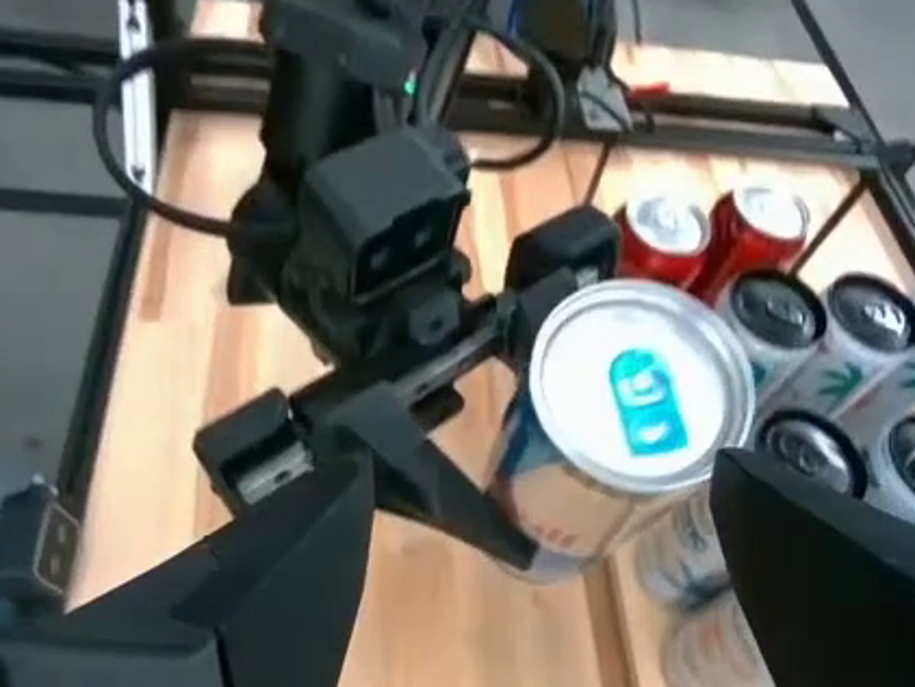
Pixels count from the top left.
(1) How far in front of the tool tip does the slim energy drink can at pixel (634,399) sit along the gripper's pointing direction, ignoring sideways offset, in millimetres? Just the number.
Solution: 78
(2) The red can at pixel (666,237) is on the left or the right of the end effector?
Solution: right
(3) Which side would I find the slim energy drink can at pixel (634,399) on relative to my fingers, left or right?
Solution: right
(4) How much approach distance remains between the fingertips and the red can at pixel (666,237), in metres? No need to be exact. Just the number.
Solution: 0.33
